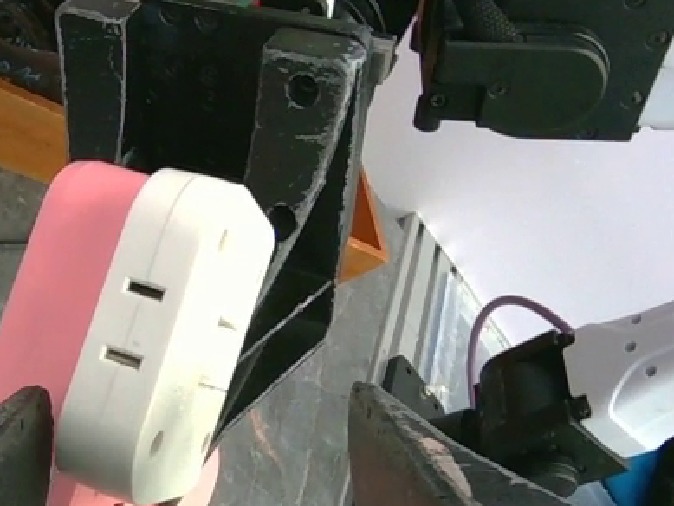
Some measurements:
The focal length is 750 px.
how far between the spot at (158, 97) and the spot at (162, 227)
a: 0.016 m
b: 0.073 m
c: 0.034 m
b: 0.073 m
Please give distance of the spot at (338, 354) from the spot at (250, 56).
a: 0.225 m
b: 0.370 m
b: 0.370 m
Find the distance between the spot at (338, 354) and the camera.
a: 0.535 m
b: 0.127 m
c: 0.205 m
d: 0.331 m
a: 0.535 m
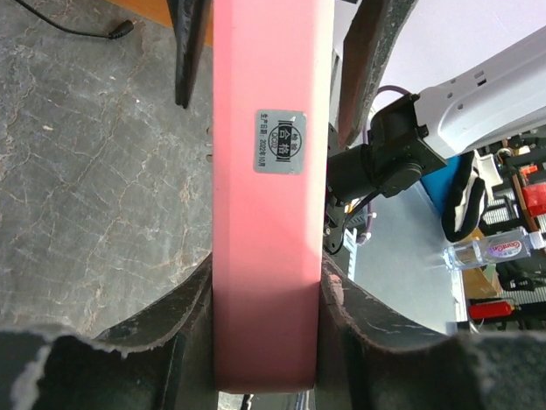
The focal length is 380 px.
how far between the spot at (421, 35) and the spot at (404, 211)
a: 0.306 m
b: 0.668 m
a: 0.306 m
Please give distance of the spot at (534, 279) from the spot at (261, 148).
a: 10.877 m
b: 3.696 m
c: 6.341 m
b: 3.696 m
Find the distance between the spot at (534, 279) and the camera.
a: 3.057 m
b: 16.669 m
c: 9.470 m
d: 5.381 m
a: 3.057 m
